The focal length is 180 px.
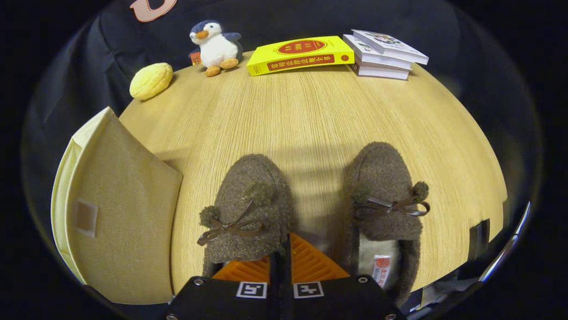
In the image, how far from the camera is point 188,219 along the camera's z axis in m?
0.229

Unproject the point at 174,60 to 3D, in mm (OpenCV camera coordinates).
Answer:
(-553, -591, 644)

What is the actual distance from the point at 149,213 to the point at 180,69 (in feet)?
2.921

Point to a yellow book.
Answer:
[300, 54]

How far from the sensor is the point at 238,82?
0.406 meters

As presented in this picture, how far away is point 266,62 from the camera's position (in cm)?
37.0

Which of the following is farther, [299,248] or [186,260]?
[186,260]

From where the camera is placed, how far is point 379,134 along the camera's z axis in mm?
275

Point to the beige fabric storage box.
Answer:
(122, 216)

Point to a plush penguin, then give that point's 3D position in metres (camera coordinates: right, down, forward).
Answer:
[216, 47], at (-0.195, -0.380, 0.397)

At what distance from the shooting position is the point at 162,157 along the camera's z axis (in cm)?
30.9

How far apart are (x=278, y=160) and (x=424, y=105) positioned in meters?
0.375

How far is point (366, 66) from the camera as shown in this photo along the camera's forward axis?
34.1 cm

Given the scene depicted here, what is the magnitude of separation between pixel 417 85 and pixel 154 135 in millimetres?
702

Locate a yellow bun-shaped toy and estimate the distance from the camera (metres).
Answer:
[151,80], 0.402 metres

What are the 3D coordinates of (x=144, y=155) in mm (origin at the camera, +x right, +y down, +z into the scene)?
(-178, -7, 178)

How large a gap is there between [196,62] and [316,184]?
0.561 metres

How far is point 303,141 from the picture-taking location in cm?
28.3

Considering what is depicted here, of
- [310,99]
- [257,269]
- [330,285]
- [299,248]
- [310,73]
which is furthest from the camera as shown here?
[310,73]

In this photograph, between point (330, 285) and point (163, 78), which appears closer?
point (330, 285)

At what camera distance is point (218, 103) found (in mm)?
369
